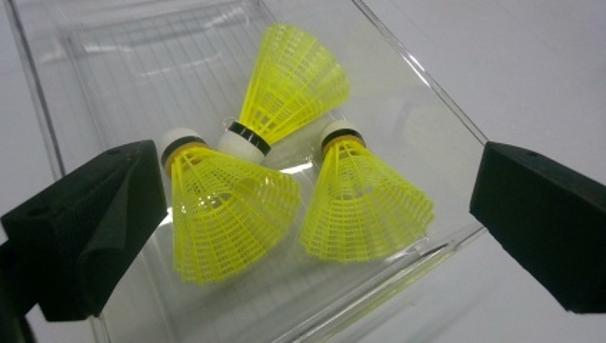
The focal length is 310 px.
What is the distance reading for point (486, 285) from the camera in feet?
0.602

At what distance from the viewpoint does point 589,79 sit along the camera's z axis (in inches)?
11.77

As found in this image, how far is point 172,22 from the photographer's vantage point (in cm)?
24.1

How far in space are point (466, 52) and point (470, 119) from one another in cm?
8.2

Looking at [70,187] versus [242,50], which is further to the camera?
[242,50]

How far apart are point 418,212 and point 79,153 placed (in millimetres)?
194

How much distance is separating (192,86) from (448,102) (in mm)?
199

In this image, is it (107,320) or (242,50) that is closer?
(107,320)

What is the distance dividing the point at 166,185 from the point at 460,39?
11.47 inches

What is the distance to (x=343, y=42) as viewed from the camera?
0.865ft

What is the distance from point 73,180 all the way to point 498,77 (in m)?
0.322

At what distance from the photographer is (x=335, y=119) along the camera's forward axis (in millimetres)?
222

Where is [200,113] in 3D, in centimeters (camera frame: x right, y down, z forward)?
(-6.7, -3.8, 20.6)

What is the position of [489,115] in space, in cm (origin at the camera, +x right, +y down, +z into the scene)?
(15.4, -4.6, 25.2)

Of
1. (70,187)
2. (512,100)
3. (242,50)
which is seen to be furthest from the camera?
(512,100)

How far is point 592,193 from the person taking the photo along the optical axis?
0.064 metres

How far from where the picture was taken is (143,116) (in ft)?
0.649

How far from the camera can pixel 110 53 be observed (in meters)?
0.217

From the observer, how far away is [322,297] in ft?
0.541

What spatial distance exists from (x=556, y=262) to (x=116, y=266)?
3.82 inches

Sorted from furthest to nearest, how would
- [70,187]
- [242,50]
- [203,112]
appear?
[242,50] → [203,112] → [70,187]

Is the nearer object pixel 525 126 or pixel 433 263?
pixel 433 263

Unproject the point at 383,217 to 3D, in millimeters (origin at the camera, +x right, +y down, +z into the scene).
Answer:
(44, 25, 165)
